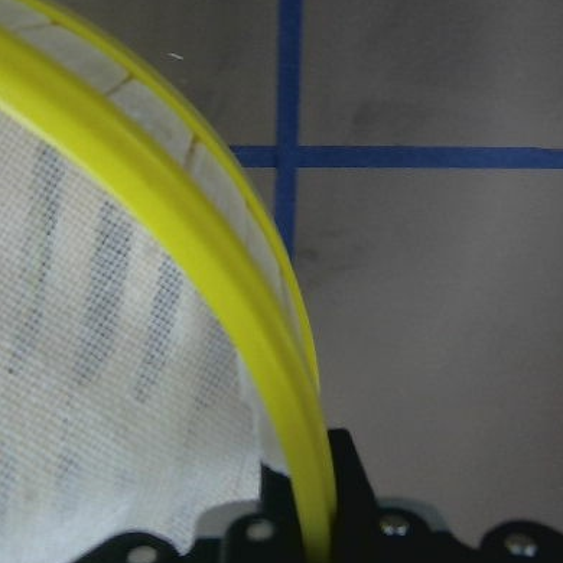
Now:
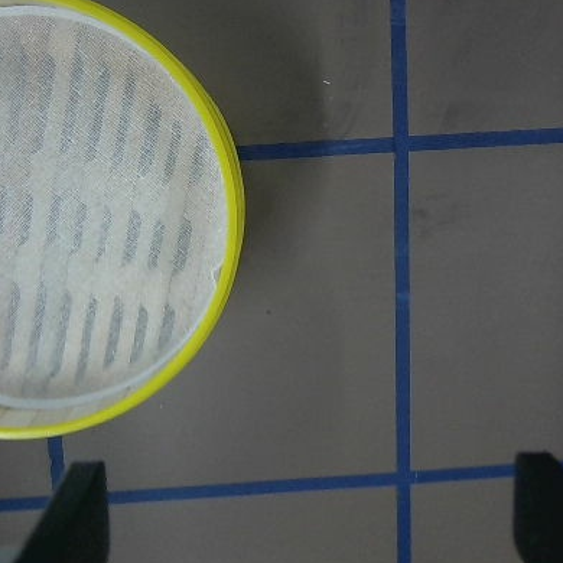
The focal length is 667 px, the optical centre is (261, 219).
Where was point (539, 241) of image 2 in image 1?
[468, 297]
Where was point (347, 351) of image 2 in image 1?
hidden
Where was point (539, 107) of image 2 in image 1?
[492, 115]
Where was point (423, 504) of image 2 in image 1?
out of view
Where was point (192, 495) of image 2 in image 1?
out of view
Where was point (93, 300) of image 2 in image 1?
out of view
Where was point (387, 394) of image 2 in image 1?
hidden
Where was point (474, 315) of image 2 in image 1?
[370, 386]
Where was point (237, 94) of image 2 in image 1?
hidden
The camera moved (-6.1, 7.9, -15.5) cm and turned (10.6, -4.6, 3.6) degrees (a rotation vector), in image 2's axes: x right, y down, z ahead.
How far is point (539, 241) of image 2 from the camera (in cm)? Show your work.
Same point in image 1: (468, 297)
Lens distortion: small
Corrected for the turn = (468, 297) rotated by (-10.6, 4.6, -3.6) degrees = (547, 415)
Parallax in y = 415 - 241 = 174 px
Pixels from centre = 415 - 219 = 196 px
Depth = (focal length * move down - pixels from centre * move ahead) / parallax = (667 * 7.9 - 196 * (-15.5)) / 174 = (5269.3 - (-3038)) / 174 = 8307.3 / 174 = 47.7 cm
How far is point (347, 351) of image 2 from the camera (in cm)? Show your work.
Same point in image 1: hidden, so can't triangulate
Depth ≈ 48.6 cm
